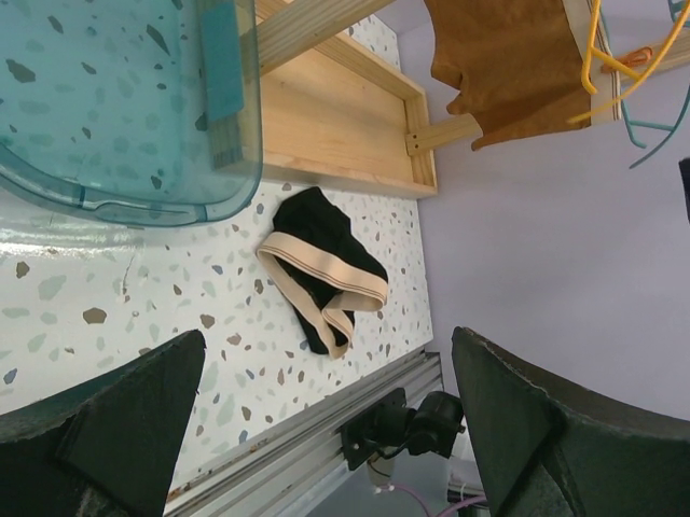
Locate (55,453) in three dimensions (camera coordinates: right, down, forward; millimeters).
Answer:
(-50, 33, 71)

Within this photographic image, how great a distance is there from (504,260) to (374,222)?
29.5cm

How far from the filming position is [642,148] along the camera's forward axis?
72.5 centimetres

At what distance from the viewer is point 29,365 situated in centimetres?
31.3

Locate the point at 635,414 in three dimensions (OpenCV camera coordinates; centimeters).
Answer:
(5.0, 2.7, 7.3)

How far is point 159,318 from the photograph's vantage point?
0.405 metres

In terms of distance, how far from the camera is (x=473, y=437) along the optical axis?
12.4 centimetres

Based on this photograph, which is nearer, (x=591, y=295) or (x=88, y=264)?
(x=88, y=264)

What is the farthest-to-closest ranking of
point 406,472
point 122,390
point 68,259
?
point 406,472 > point 68,259 > point 122,390

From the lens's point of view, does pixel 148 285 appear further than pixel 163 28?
No

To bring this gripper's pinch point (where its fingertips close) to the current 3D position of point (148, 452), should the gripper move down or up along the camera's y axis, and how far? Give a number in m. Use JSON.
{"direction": "down", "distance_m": 0.023}

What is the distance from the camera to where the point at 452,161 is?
91.6cm

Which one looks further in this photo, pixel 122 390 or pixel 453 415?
pixel 453 415

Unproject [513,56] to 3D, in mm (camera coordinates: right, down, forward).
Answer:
(240, -305, 618)

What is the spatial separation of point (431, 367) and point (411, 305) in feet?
0.513

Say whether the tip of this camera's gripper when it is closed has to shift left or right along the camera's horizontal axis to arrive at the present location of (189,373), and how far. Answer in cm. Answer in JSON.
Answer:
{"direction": "left", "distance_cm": 4.3}

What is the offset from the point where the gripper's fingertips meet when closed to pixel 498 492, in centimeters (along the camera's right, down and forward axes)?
(4.5, 3.3, -4.4)

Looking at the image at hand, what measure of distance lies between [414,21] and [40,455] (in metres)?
1.037

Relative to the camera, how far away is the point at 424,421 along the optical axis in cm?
61.6

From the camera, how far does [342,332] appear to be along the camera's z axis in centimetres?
61.4

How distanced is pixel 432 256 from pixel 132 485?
889 mm

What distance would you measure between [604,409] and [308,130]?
2.001 ft

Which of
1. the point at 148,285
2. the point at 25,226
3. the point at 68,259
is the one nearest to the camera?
the point at 25,226

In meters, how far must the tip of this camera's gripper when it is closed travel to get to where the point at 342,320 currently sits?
0.459

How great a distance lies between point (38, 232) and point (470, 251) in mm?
765

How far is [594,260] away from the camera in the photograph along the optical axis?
77.8 cm

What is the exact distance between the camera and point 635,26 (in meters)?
0.718
